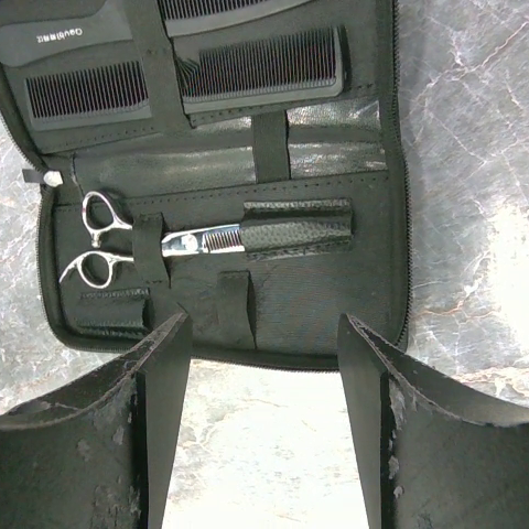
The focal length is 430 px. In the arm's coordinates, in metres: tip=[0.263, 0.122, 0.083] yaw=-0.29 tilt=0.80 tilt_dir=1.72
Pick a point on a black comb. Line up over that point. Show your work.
Black comb: at (298, 66)
Spot straight below the gripper: (318, 288)
Offset right in the picture ≈ -0.008 m
Offset up in the picture ≈ 0.099 m
Picture right, in the arm's axes = (cos(yaw), sin(yaw)) = (cos(-0.29), sin(-0.29)) = (0.958, -0.286)
Picture up, in the arm's axes = (-sin(yaw), cos(yaw)) = (0.286, 0.958)
Move = offset right × picture right + offset up × picture up = -0.008 × (0.958, -0.286) + 0.099 × (0.286, 0.958) = (0.021, 0.097) m
Target = tip + move = (0.263, 0.122) + (0.021, 0.097) = (0.284, 0.219) m
Length of the move = √(0.021² + 0.097²) = 0.099 m
Lined up already (within 0.02 m)? 0.099 ≥ 0.02, so no
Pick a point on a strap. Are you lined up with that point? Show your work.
Strap: at (270, 127)
Spot straight below the gripper: (318, 288)
Offset right in the picture ≈ -0.024 m
Offset up in the picture ≈ 0.075 m
Picture right, in the arm's axes = (cos(yaw), sin(yaw)) = (cos(-0.29), sin(-0.29)) = (0.958, -0.286)
Picture up, in the arm's axes = (-sin(yaw), cos(yaw)) = (0.286, 0.958)
Move = offset right × picture right + offset up × picture up = -0.024 × (0.958, -0.286) + 0.075 × (0.286, 0.958) = (-0.002, 0.079) m
Target = tip + move = (0.263, 0.122) + (-0.002, 0.079) = (0.261, 0.201) m
Length of the move = √((-0.002)² + 0.079²) = 0.079 m
Lined up (within 0.02 m)? 0.079 ≥ 0.02, so no
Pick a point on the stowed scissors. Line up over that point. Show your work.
Stowed scissors: at (222, 239)
Spot straight below the gripper: (318, 288)
Offset right in the picture ≈ -0.050 m
Offset up in the picture ≈ 0.023 m
Picture right, in the arm's axes = (cos(yaw), sin(yaw)) = (cos(-0.29), sin(-0.29)) = (0.958, -0.286)
Picture up, in the arm's axes = (-sin(yaw), cos(yaw)) = (0.286, 0.958)
Move = offset right × picture right + offset up × picture up = -0.050 × (0.958, -0.286) + 0.023 × (0.286, 0.958) = (-0.041, 0.036) m
Target = tip + move = (0.263, 0.122) + (-0.041, 0.036) = (0.222, 0.158) m
Length of the move = √((-0.041)² + 0.036²) = 0.055 m
Lined up already (within 0.02 m)? 0.055 ≥ 0.02, so no
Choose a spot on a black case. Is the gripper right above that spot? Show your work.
Black case: at (185, 159)
Spot straight below the gripper: (318, 288)
Offset right in the picture ≈ -0.072 m
Offset up in the picture ≈ 0.063 m
Picture right, in the arm's axes = (cos(yaw), sin(yaw)) = (cos(-0.29), sin(-0.29)) = (0.958, -0.286)
Picture up, in the arm's axes = (-sin(yaw), cos(yaw)) = (0.286, 0.958)
Move = offset right × picture right + offset up × picture up = -0.072 × (0.958, -0.286) + 0.063 × (0.286, 0.958) = (-0.051, 0.081) m
Target = tip + move = (0.263, 0.122) + (-0.051, 0.081) = (0.212, 0.203) m
Length of the move = √((-0.051)² + 0.081²) = 0.096 m
Lined up (within 0.02 m)? 0.096 ≥ 0.02, so no
